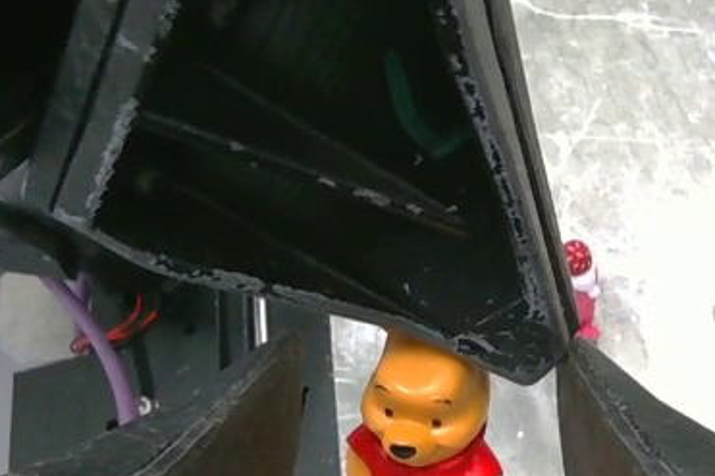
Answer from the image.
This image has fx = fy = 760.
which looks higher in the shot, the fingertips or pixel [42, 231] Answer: Pixel [42, 231].
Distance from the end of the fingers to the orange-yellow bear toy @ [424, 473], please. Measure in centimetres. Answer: About 2.3 centimetres.
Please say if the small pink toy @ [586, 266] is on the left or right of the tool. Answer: Right.
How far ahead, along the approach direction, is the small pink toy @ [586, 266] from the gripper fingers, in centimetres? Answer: About 9.8 centimetres.
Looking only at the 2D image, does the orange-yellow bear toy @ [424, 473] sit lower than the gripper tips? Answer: Yes.
